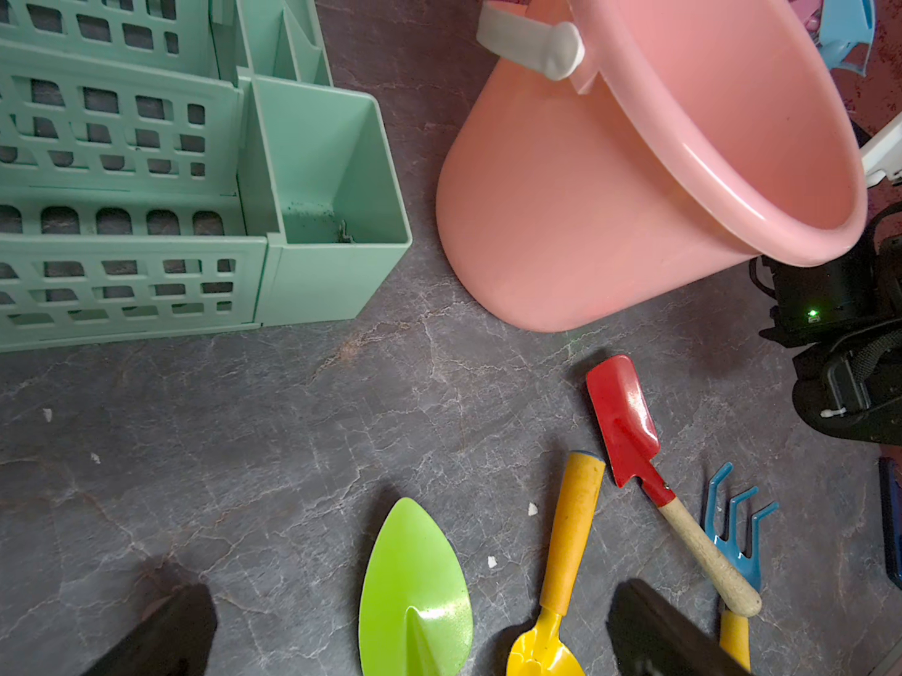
Operator: Would the jaws have to travel up or down in the wrist-cam image to be aimed directly at the pink bucket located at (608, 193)?
Robot: To be aimed dead at the pink bucket, I should move in my camera view up.
Operator: if the hand moves 6 centimetres straight ahead, does it still fall short of the pink bucket
Robot: Yes
Operator: For alignment with the pink bucket, is a rightward move of the end effector required?
Robot: Yes
